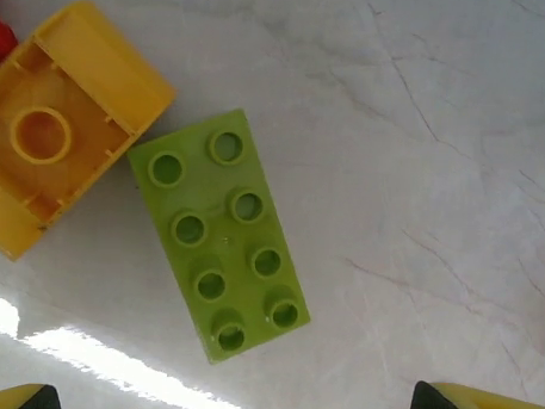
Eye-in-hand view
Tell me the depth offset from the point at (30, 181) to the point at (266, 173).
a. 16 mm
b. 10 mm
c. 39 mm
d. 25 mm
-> c.
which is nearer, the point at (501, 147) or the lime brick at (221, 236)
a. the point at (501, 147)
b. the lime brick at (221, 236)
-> b.
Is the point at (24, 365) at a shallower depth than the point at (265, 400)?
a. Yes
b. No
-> a.
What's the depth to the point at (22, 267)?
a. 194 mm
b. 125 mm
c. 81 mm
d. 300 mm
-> b.
